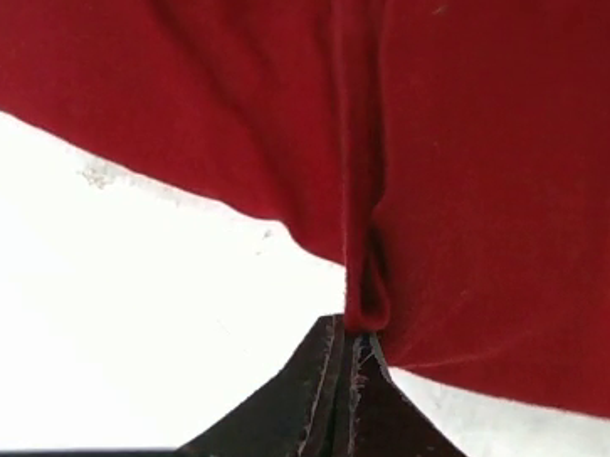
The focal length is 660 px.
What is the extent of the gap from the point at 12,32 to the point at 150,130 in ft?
0.18

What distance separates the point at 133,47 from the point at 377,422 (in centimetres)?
17.9

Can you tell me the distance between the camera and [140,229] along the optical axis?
0.26 m

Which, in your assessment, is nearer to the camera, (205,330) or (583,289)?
(583,289)

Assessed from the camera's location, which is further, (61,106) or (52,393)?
(52,393)

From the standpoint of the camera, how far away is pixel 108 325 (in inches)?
10.60

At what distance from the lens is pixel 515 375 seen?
21.6 cm

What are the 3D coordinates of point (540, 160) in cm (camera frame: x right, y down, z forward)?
(7.4, -2.1, 20.3)

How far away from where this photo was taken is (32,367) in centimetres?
27.9

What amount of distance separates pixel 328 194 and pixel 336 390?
13.3cm

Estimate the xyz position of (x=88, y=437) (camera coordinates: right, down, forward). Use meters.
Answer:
(-0.090, 0.088, 0.281)

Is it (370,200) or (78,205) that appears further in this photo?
(78,205)

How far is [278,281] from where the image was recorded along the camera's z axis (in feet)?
0.83

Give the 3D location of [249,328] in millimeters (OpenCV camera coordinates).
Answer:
(-21, 39, 258)

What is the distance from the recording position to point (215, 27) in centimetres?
22.5

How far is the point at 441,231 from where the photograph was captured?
0.662 ft

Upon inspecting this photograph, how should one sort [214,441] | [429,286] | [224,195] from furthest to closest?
[224,195] → [429,286] → [214,441]

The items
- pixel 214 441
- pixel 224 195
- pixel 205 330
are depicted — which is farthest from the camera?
pixel 205 330

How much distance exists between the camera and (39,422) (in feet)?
0.93

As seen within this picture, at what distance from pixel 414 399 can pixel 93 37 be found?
0.565ft

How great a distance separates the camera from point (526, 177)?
0.669ft

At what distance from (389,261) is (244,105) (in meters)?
0.07

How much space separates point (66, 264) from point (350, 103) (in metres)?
0.13
